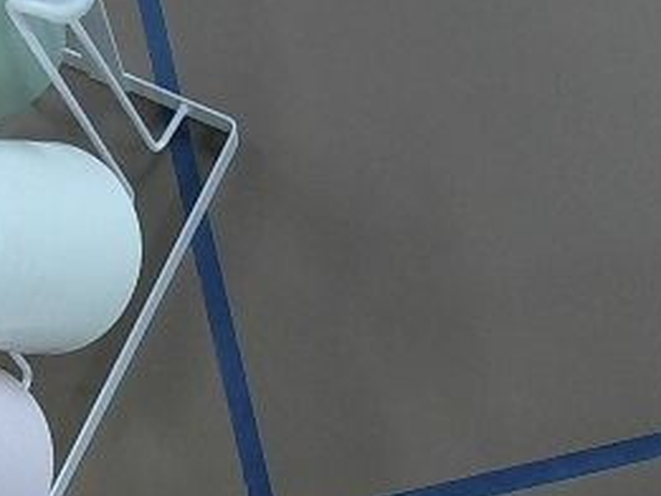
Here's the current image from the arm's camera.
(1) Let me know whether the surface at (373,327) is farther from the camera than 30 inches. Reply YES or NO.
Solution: NO
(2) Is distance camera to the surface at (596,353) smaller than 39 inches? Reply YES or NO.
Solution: YES
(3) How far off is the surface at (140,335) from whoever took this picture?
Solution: Close to 19.3 inches.
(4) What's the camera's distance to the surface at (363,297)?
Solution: The surface at (363,297) sits about 19.6 inches away.
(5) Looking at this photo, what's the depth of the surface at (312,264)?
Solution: I'd say 19.8 inches.
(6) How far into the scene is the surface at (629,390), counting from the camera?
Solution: Roughly 19.1 inches.
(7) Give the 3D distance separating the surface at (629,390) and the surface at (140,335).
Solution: They're about 8.0 inches apart.
